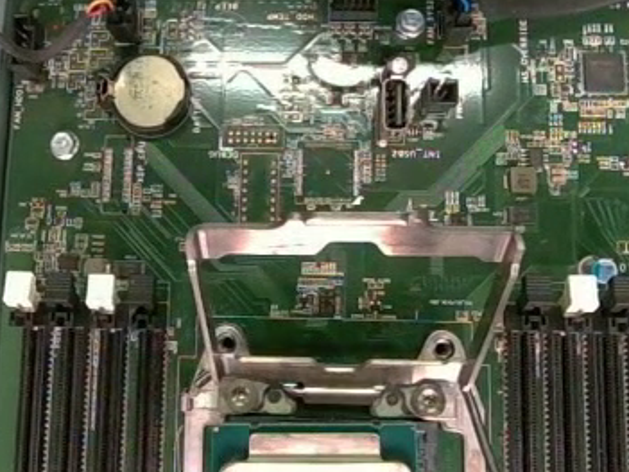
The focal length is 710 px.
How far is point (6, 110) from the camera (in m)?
0.20
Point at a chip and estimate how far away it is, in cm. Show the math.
Location: (604, 67)
Edges: (581, 73), (626, 73)
Size in the image = 626 - 581 = 45 px
Physical size ~ 1.2 cm
Depth = focal length * physical size / size in the image = 710 * 1.2 / 45 = 18.9 cm
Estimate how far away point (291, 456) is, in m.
0.15
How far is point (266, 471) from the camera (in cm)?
14.7
